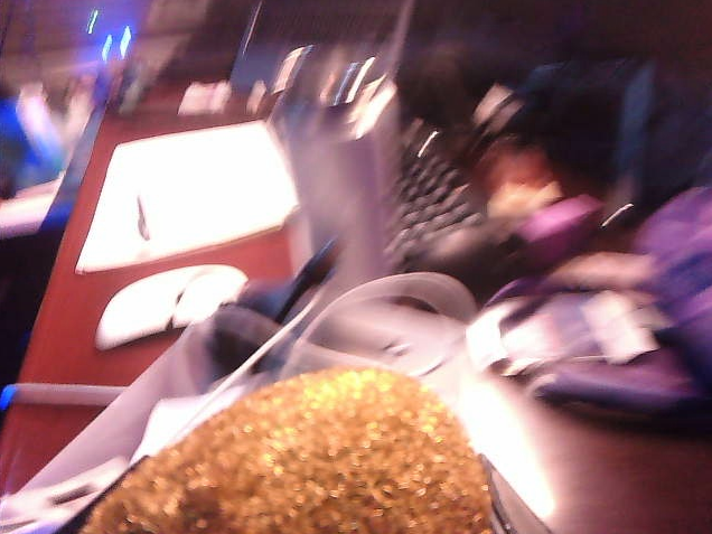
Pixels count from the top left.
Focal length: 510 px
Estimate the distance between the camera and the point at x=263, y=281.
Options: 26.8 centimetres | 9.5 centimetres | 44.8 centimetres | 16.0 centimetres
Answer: 44.8 centimetres
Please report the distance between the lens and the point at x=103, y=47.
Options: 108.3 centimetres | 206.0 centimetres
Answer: 108.3 centimetres
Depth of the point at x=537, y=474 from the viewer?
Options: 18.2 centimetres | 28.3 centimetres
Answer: 28.3 centimetres
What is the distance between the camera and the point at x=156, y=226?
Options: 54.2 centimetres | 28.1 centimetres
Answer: 54.2 centimetres
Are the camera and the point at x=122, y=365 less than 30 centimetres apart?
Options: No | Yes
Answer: No
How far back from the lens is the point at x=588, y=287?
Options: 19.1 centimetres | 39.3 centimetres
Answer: 39.3 centimetres
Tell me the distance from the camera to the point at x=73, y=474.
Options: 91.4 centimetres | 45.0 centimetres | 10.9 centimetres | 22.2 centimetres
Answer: 22.2 centimetres
